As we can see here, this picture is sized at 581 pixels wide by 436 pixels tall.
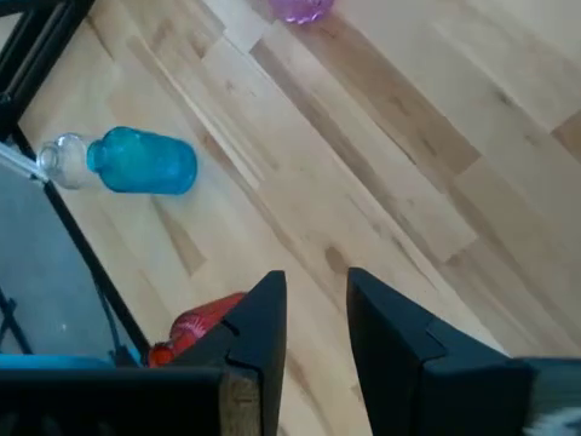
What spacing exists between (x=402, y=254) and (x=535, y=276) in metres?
0.102

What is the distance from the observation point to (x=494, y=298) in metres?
0.322

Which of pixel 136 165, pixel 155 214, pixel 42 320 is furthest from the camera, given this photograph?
pixel 42 320

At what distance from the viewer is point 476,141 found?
0.324m

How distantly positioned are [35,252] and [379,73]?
6.271ft

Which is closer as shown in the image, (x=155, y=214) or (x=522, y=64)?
(x=522, y=64)

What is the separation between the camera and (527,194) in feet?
1.021

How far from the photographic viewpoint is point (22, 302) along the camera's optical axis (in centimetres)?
181.3

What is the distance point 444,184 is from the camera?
13.15 inches

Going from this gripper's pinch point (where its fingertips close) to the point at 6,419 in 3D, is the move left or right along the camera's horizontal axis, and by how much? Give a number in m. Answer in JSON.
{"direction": "left", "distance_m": 0.033}

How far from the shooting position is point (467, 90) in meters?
0.325

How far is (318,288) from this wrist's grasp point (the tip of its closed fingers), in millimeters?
277

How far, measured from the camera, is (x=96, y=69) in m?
0.487

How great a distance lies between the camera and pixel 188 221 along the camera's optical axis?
0.439 meters

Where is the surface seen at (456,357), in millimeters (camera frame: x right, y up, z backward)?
(26, -22, -61)

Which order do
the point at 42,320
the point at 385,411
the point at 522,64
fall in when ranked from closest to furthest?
the point at 385,411 → the point at 522,64 → the point at 42,320

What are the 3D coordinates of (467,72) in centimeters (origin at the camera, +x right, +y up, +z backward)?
(14.5, 12.0, -32.4)

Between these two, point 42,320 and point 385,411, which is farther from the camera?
point 42,320

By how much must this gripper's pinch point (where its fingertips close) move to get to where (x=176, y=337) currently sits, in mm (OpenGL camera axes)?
(-102, -80, -211)

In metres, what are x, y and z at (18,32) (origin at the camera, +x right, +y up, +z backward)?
(-0.367, 0.251, -0.512)

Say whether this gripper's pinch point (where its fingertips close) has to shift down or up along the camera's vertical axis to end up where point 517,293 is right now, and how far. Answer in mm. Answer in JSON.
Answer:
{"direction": "down", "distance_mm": 42}

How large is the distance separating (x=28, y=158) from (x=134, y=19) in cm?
25.6

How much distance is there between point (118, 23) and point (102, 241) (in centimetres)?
27.1

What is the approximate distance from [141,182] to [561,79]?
361mm

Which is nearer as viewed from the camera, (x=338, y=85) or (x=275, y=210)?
(x=338, y=85)

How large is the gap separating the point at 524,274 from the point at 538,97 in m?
0.138

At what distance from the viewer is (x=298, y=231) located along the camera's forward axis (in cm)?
38.8
